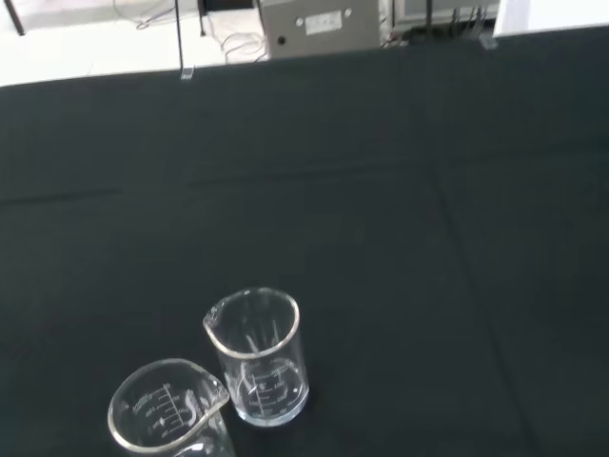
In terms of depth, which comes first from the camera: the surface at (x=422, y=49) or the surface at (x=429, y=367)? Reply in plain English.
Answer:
The nearer one is the surface at (x=429, y=367).
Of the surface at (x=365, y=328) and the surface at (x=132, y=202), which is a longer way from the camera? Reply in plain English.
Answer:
The surface at (x=132, y=202) is further away.
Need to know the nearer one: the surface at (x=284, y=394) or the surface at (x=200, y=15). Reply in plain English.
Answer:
Closer: the surface at (x=284, y=394)
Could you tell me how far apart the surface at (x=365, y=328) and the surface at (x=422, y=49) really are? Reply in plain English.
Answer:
Somewhere around 0.585 meters.
